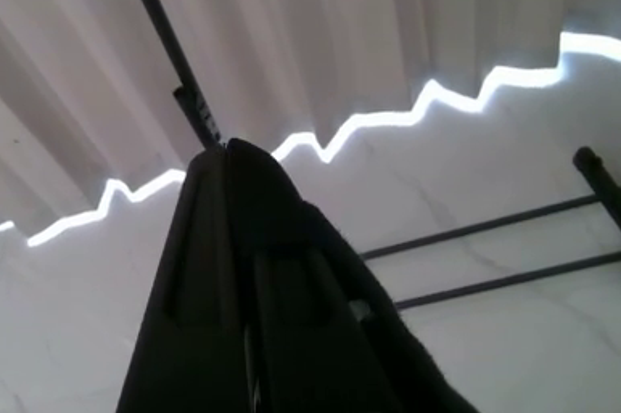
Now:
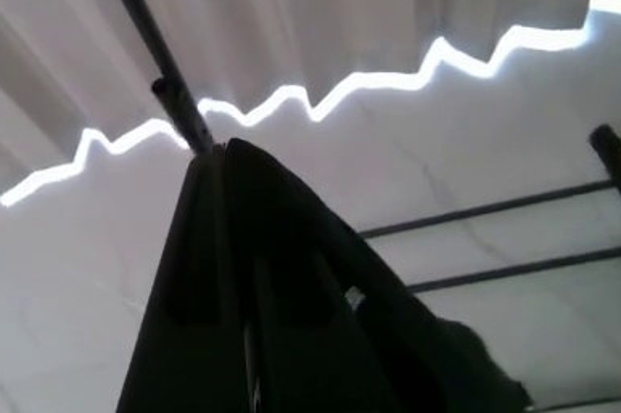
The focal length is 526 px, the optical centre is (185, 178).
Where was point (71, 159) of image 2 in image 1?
[95, 207]
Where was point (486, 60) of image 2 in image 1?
[474, 97]
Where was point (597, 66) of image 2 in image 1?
[574, 98]
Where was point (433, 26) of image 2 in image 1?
[423, 69]
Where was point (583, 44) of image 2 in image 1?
[559, 81]
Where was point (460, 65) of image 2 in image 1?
[451, 102]
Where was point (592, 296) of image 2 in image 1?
[588, 302]
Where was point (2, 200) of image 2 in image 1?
[30, 242]
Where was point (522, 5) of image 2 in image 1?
[501, 48]
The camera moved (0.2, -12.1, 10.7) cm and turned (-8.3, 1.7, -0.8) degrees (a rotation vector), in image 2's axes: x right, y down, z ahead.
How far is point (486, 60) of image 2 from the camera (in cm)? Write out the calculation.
Match in image 1: (474, 97)
Lens distortion: small
Without the rotation = (474, 97) rotated by (8.3, -1.7, 0.8) degrees = (465, 23)
Shift in y = 23 - 60 = -37 px
Pixels from centre = 23 - 178 = -155 px
Depth = (focal length · move down - pixels from centre · move ahead) / shift = (526 · (-12.1) - (-155) · 10.7) / (-37) = (-6364.6 - (-1658.5)) / (-37) = -4706.1 / (-37) = 127.2 cm
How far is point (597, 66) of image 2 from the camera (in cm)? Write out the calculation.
Match in image 1: (574, 98)
Lens distortion: small
Without the rotation = (574, 98) rotated by (8.3, -1.7, 0.8) degrees = (564, 26)
Shift in y = 26 - 66 = -40 px
Pixels from centre = 26 - 178 = -152 px
Depth = (focal length · move down - pixels from centre · move ahead) / shift = (526 · (-12.1) - (-152) · 10.7) / (-40) = (-6364.6 - (-1626.4)) / (-40) = -4738.2 / (-40) = 118.5 cm
